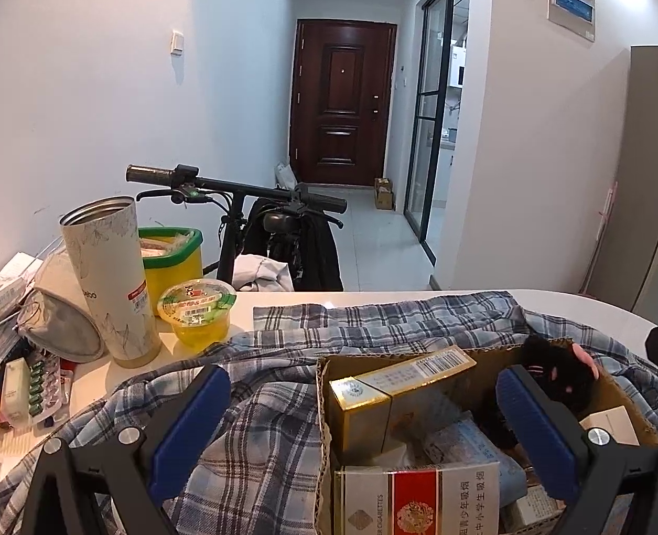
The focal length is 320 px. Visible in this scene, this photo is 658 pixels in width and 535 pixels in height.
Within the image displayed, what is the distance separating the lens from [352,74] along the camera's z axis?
11.038 feet

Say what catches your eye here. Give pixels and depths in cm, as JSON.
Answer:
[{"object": "plaid shirt", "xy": [259, 423], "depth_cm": 22.5}, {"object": "gold pack", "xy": [395, 392], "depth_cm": 15.7}, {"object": "tall tumbler", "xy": [107, 277], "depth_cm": 24.6}, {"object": "jelly cup", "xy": [198, 313], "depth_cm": 30.3}, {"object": "red-and-white cigarette pack", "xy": [417, 512], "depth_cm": 12.3}]

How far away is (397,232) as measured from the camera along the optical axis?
276.3cm

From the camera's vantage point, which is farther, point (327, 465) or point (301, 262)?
point (301, 262)

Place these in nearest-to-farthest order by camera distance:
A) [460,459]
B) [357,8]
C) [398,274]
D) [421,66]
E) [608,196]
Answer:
[460,459] → [608,196] → [398,274] → [421,66] → [357,8]

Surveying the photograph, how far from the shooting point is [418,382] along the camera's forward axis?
163 millimetres

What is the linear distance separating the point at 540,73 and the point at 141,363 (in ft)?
5.630

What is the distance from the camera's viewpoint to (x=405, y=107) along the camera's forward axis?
113.86 inches

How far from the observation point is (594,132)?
3.711 ft

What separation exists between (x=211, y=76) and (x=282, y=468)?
1.612m

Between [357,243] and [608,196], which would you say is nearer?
[608,196]

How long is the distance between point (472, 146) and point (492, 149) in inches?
3.71

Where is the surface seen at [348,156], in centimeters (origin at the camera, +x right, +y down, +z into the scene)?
(22.7, -138.1, 383.1)

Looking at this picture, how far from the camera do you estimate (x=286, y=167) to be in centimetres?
332.7

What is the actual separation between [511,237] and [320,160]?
2.889m

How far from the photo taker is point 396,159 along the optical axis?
3315mm

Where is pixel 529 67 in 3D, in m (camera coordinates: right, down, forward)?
(0.885, -0.935, 1.051)

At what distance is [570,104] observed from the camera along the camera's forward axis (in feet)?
3.584
